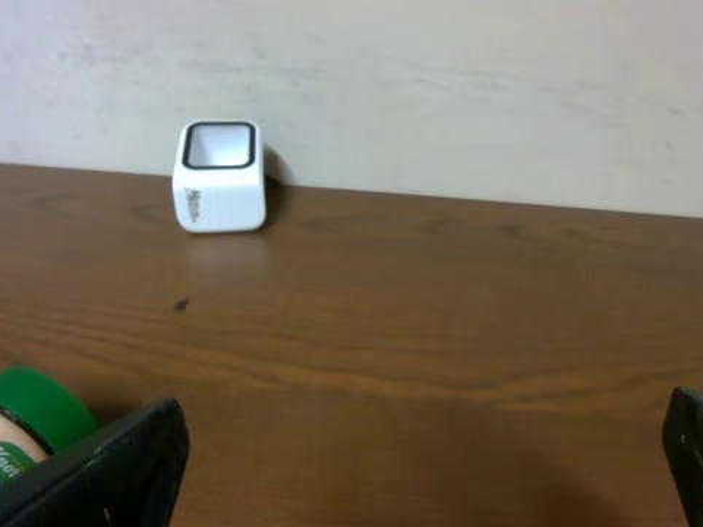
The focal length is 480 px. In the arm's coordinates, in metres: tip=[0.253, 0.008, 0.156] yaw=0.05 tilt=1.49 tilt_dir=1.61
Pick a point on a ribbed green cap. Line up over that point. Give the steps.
Ribbed green cap: pixel (21, 390)
Going straight down, the gripper lands: below the image
Offset right in the image ≈ -0.183 m
Offset up in the image ≈ 0.098 m
Image right, in the arm's axes = (cos(yaw), sin(yaw)) = (cos(0.05), sin(0.05)) = (0.999, 0.050)
Image up, in the arm's axes = (-sin(yaw), cos(yaw)) = (-0.050, 0.999)
Move = offset right × image right + offset up × image up = -0.183 × (0.999, 0.050) + 0.098 × (-0.050, 0.999) = (-0.188, 0.089) m
Target = tip + move = (0.253, 0.008) + (-0.188, 0.089) = (0.065, 0.097) m
Distance to move = √((-0.188)² + 0.089²) = 0.208 m
Lined up before moving (within 0.02 m)? 0.208 ≥ 0.02, so no
